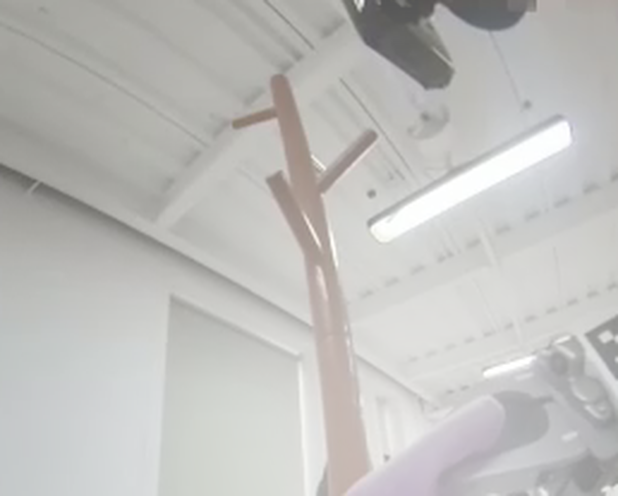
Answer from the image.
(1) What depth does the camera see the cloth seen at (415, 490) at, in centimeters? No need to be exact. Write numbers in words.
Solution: Nineteen centimetres
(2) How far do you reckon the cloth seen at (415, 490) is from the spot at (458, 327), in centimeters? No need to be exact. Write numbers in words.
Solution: Three hundred ninety-four centimetres
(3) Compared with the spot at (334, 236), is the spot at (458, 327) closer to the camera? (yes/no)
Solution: No
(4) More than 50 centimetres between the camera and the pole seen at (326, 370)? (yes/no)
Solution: No
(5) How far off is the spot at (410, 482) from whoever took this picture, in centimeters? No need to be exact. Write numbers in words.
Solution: Nineteen centimetres
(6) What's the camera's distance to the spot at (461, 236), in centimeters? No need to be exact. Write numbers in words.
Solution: Two hundred seventy-seven centimetres
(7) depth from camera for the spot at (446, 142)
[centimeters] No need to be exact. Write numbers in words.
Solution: One hundred eighty-one centimetres
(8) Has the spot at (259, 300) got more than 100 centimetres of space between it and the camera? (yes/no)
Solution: Yes
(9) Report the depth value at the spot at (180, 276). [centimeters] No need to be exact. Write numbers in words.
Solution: Two hundred twenty-three centimetres
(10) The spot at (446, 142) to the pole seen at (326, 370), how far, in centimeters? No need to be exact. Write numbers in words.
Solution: One hundred seventy-five centimetres
